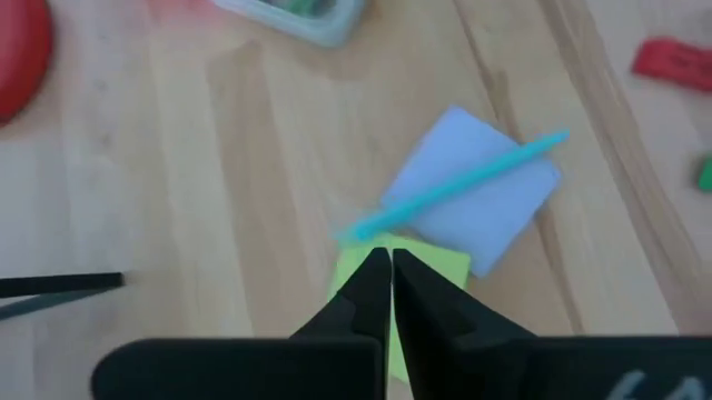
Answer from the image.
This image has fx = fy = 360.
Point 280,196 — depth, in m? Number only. 0.244
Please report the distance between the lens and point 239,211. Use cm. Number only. 25.0
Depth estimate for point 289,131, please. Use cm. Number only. 25.0
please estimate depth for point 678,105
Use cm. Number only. 19.5
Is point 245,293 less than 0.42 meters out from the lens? yep
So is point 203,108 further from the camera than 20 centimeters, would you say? yep
